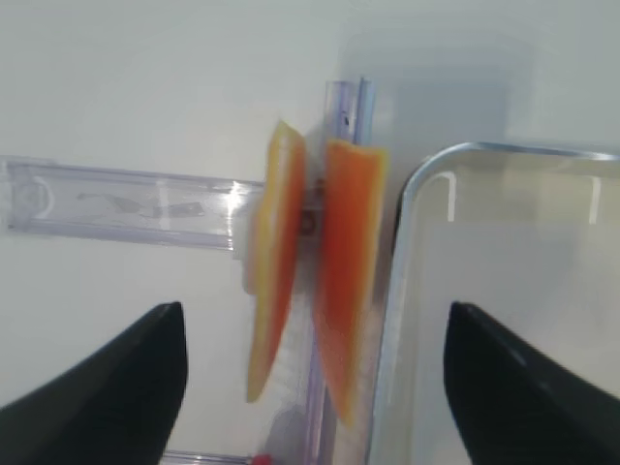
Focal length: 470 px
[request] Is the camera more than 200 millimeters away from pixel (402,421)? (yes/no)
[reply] Yes.
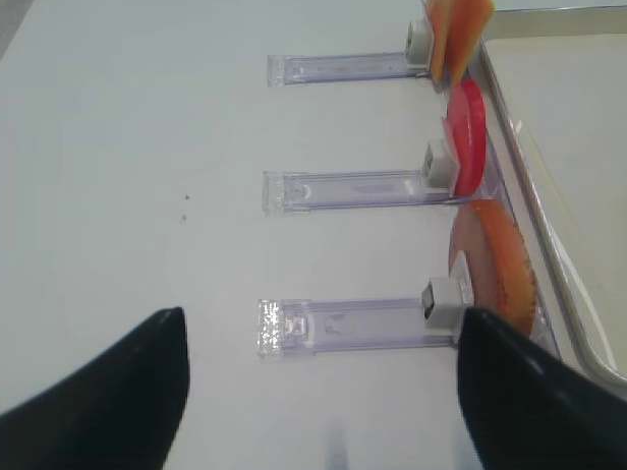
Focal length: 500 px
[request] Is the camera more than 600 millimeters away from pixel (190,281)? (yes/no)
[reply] No.
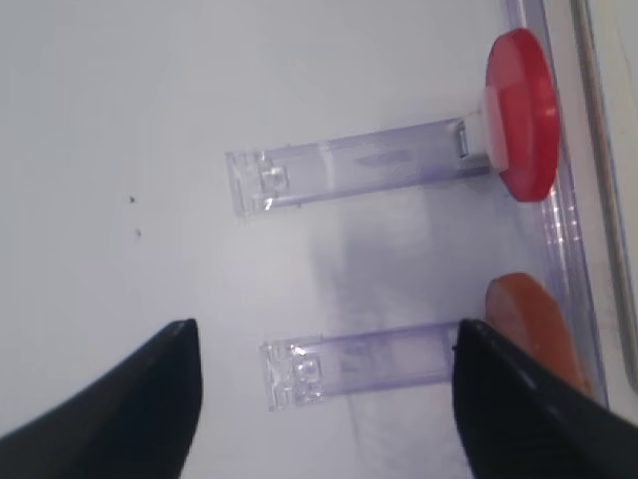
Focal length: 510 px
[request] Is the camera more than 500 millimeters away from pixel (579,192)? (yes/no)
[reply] No.
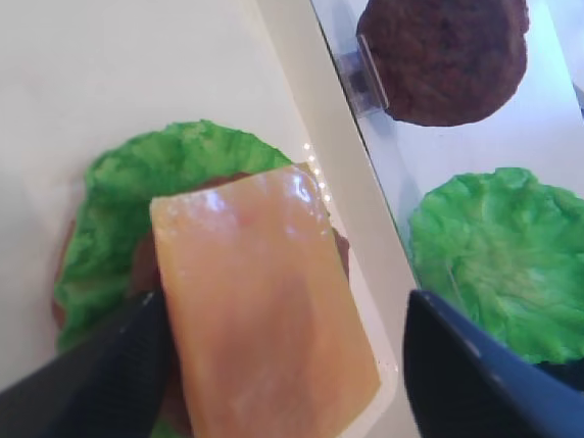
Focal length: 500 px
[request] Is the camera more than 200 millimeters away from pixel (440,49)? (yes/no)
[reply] Yes.
